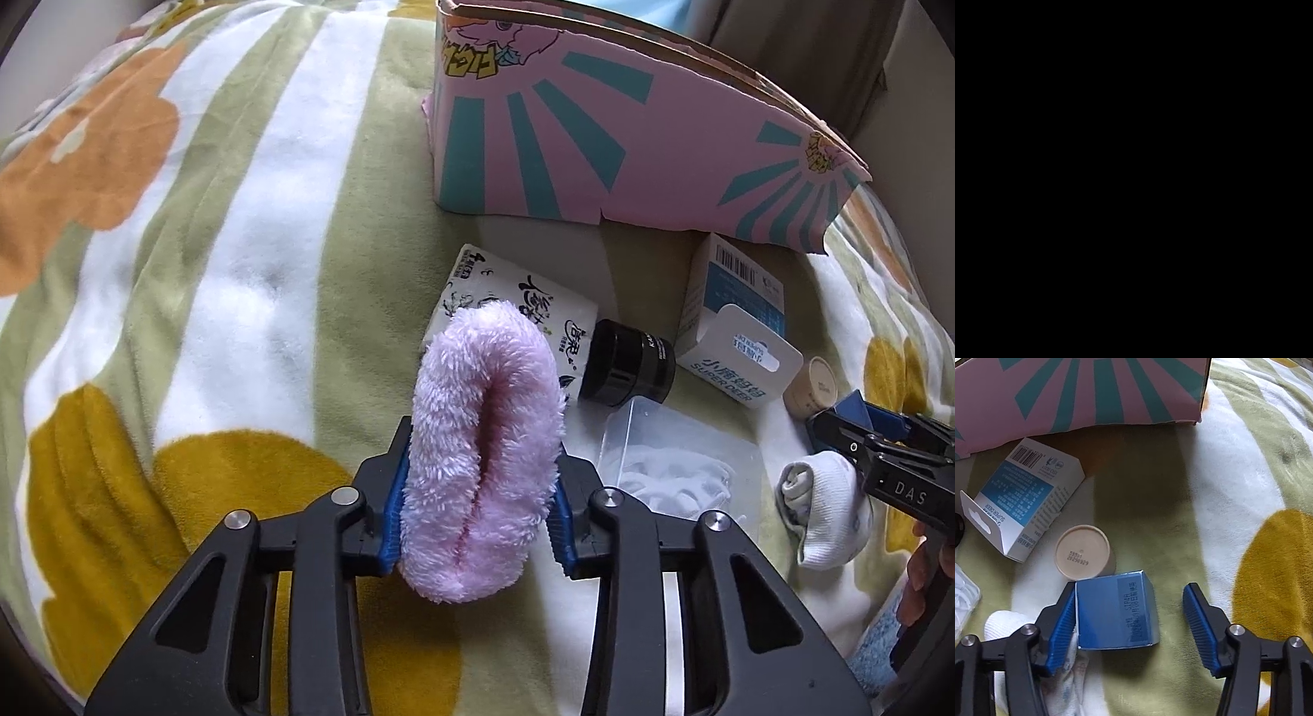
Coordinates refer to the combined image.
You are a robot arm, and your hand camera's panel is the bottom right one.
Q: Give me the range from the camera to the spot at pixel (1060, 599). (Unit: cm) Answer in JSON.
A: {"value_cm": 10.0}
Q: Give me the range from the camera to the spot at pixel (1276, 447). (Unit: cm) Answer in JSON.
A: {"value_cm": 15.0}
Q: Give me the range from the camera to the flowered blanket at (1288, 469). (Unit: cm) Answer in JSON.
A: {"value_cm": 14.0}
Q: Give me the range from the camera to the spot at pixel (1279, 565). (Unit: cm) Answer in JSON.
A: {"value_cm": 11.7}
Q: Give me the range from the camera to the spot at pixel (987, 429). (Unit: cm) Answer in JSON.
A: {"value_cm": 14.5}
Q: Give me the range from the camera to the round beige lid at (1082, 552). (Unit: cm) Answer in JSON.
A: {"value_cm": 12.2}
